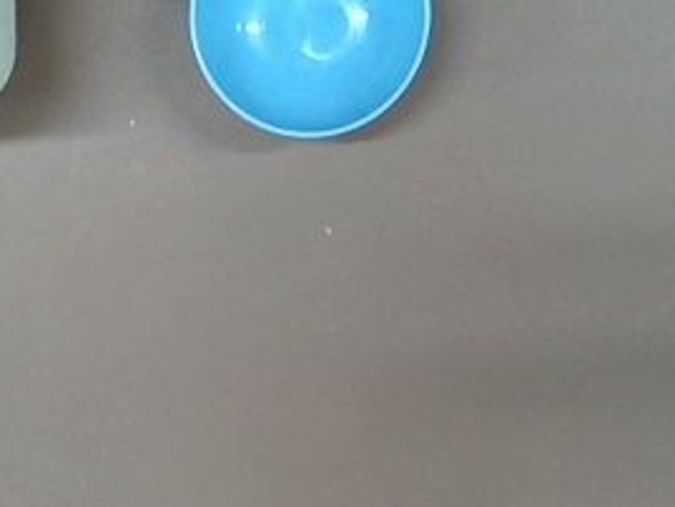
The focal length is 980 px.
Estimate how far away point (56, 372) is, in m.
0.633
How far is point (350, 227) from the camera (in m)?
0.617
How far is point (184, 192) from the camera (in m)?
0.616
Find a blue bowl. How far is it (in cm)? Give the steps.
Position in the image: (309, 13)
Edges: (189, 15), (432, 15)
Span in the image = 432 - 189 = 243 px
Physical span: about 14.0 cm
Depth = focal length * physical span / span in the image = 980 * 14.0 / 243 = 56.5 cm
